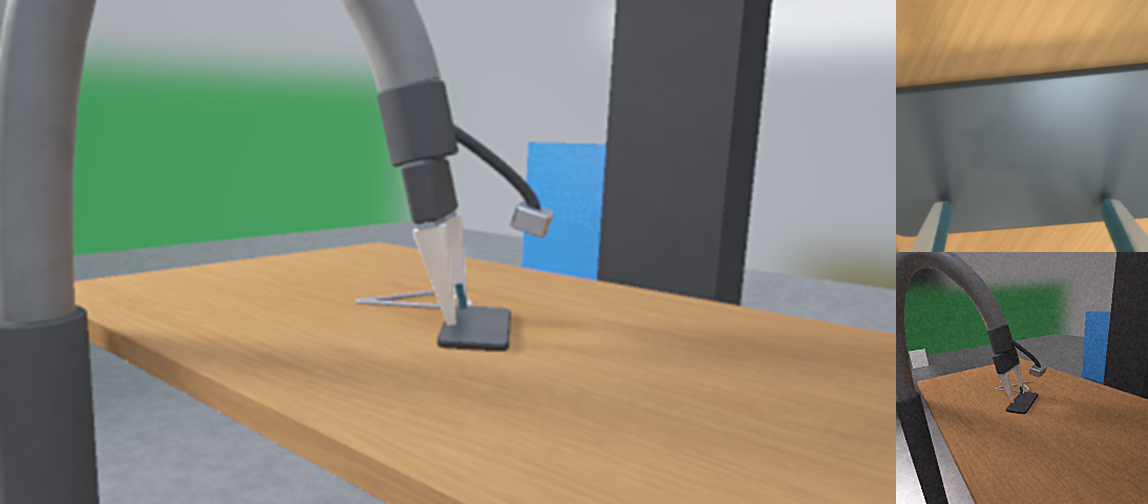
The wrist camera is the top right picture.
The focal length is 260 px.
Tell me how far into the scene the phone at [1041, 146] sits, measured from the camera. I need it in millimetres. No need to be exact. Answer in a sentence. That's 110 mm.
What's the distance to the point at [976, 124] from the camera position? I need it in millimetres. No need to be exact. Answer in a sentence. It's about 105 mm away.
The point at [1040, 145]: more than 50 mm from the lens or not? Yes or no? yes
Would you say the point at [1114, 99] sits under 200 mm away from the camera? Yes or no? yes
How far is the point at [936, 151] from the phone at [1041, 146]? I need it in millimetres. No need to be exact. Tell me briefly. approx 45 mm
Please tell me the depth of the point at [1006, 171] as seen from the camera. I need it in millimetres. No need to be exact. Answer in a sentence. Its depth is about 113 mm.
how far is the point at [897, 85] from the point at [932, 188] in real life
I need it in millimetres. No need to be exact. Tell me briefly. 48 mm or so.
Report the depth value at the point at [932, 188]. I need it in millimetres. No need to be exact. Tell me briefly. 113 mm, roughly.
